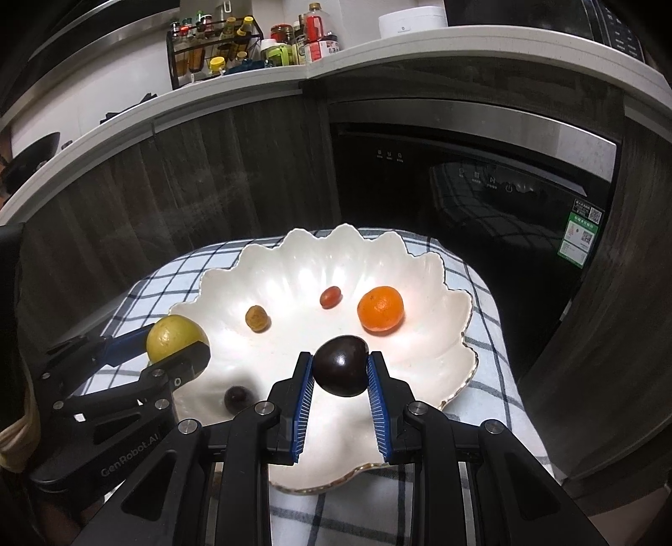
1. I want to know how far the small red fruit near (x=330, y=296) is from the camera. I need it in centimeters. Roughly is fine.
29 cm.
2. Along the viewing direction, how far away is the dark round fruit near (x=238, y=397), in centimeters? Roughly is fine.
19 cm.
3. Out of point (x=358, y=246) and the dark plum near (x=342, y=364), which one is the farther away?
Point (x=358, y=246).
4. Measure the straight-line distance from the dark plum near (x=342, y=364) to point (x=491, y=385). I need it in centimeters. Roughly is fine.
17 cm.
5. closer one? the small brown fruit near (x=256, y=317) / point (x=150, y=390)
Point (x=150, y=390).
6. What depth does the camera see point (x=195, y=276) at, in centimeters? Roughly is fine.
39 cm.
